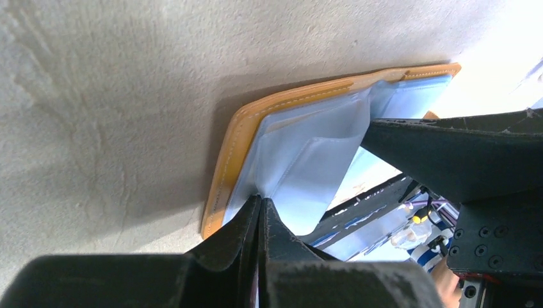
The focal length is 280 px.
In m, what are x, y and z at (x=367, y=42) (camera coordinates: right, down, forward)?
(0.037, -0.046, 0.111)

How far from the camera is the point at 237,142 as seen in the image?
0.352ft

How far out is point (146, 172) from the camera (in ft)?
0.32

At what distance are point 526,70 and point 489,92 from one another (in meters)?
0.06

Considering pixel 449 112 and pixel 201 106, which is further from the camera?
pixel 449 112

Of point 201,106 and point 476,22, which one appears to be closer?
point 201,106

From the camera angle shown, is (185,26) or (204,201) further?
(204,201)

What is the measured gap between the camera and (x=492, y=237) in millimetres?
126

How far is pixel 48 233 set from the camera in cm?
9.4

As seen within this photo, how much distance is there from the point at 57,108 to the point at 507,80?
370 millimetres

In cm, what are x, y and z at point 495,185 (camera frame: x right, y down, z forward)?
(10.3, 1.3, 12.7)

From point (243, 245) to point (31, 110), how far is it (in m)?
0.06

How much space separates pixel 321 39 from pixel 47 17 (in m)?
0.08

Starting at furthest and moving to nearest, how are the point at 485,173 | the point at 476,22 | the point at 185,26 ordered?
the point at 476,22 > the point at 485,173 > the point at 185,26

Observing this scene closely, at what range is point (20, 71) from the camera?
56mm

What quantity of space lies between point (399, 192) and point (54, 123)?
405 mm

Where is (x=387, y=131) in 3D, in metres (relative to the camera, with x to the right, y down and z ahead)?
(0.054, -0.012, 0.133)

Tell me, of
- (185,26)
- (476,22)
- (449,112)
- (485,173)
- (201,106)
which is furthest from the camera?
(449,112)

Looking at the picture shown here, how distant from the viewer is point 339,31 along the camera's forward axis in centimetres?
9.8

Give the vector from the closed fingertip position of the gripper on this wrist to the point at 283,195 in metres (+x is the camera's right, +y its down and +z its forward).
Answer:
(0.012, -0.003, 0.003)

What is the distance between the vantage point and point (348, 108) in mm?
130

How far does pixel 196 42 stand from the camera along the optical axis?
0.07 meters

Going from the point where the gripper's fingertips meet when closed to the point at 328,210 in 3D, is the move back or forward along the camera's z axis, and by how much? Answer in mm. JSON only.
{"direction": "forward", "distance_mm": 137}

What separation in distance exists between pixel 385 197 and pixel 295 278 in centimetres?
37.5

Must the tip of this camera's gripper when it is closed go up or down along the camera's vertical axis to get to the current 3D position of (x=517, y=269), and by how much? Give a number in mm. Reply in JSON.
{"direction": "down", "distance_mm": 21}

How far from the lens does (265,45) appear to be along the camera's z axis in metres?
0.09

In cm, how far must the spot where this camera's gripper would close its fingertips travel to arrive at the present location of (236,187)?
2.4
